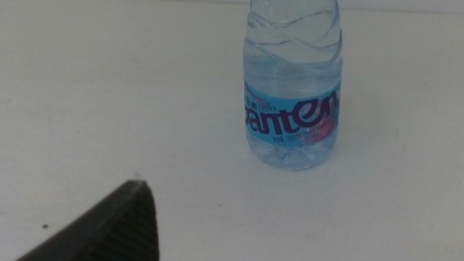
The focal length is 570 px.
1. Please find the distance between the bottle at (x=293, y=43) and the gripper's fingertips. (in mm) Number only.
229
